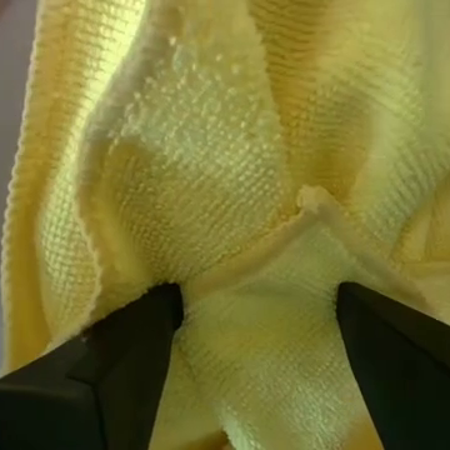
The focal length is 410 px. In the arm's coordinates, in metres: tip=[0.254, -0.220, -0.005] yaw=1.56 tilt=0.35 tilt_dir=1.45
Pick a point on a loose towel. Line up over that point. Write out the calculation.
Loose towel: at (230, 164)
Going straight down, the gripper lands at: (257, 299)
Error right in the image ≈ -0.010 m
Error up in the image ≈ 0.039 m
Image right, in the arm's axes = (cos(yaw), sin(yaw)) = (cos(1.56), sin(1.56)) = (0.011, 1.000)
Image up, in the arm's axes = (-sin(yaw), cos(yaw)) = (-1.000, 0.011)
Move = error right * image right + error up * image up = -0.010 * (0.011, 1.000) + 0.039 * (-1.000, 0.011) = (-0.039, -0.010) m
Target = tip + move = (0.254, -0.220) + (-0.039, -0.010) = (0.215, -0.230) m
Length of the move = sqrt((-0.039)^2 + (-0.010)^2) = 0.040 m
Lined up to begin with (within 0.02 m)? 0.040 >= 0.02, so no
